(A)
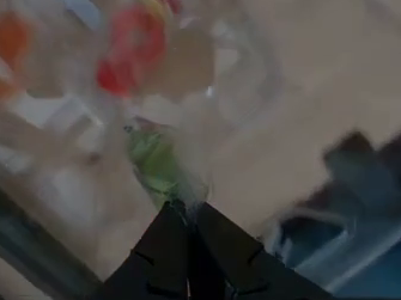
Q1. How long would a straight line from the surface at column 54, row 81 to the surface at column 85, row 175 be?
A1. About 5.5 cm

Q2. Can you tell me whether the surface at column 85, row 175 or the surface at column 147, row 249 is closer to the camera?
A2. The surface at column 147, row 249

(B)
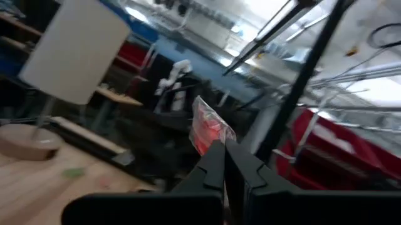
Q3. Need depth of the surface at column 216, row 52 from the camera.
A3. About 417.8 cm

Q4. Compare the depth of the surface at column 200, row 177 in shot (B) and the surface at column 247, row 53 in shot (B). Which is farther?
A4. The surface at column 247, row 53 in shot (B)

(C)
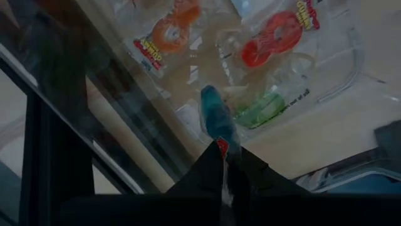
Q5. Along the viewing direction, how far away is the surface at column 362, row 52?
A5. About 14.7 cm

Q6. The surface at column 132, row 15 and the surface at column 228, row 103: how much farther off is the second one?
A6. About 2.4 cm

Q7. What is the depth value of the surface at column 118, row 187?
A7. About 19.8 cm

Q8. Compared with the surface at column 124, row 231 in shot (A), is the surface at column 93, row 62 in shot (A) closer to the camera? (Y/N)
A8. Y

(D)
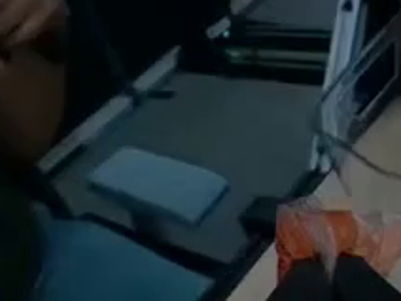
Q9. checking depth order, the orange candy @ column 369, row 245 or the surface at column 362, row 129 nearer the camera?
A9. The orange candy @ column 369, row 245

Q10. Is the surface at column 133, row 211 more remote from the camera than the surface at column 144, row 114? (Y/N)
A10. N

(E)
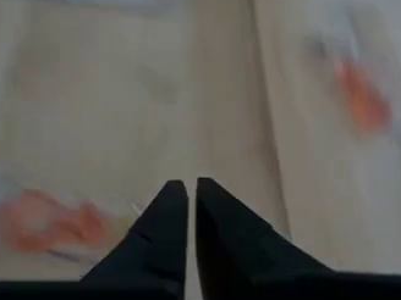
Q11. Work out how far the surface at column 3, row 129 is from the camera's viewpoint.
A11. About 17.3 cm

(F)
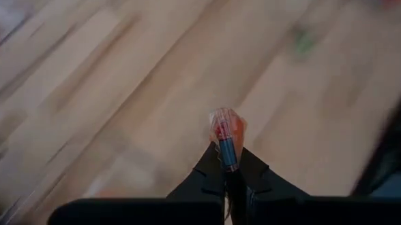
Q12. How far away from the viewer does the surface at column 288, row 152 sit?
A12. About 31.5 cm

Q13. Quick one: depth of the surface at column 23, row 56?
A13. About 32.7 cm

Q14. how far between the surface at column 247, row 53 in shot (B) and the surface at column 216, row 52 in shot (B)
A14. About 72.4 cm

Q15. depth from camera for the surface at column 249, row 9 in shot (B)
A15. About 311.2 cm

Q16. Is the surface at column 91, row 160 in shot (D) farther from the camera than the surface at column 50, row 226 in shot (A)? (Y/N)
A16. Y

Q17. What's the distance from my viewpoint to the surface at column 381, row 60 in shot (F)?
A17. About 35.7 cm

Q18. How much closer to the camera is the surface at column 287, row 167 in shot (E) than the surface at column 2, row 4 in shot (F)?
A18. 13.6 cm

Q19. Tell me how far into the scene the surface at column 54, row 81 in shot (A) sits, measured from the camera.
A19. About 19.0 cm

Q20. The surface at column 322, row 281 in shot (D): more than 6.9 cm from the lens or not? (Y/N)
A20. Y

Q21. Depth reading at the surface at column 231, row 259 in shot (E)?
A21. About 6.8 cm

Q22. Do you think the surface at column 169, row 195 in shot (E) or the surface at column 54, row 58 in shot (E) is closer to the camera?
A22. The surface at column 169, row 195 in shot (E)

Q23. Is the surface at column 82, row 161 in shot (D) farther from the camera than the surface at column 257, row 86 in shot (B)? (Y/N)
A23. N

